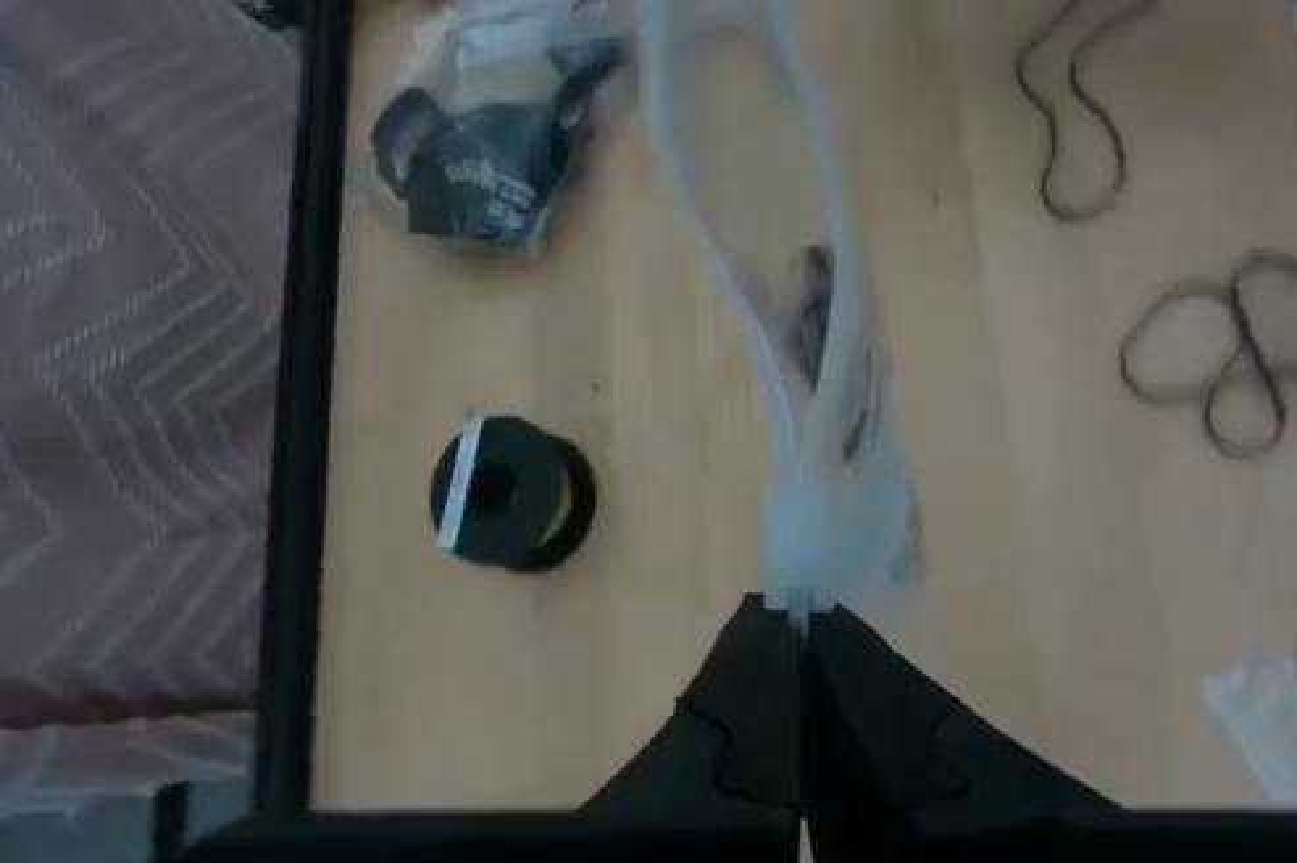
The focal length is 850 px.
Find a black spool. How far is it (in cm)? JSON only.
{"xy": [532, 490], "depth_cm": 36.6}
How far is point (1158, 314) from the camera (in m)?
0.33
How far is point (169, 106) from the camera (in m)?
1.12
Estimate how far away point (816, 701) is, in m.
0.09
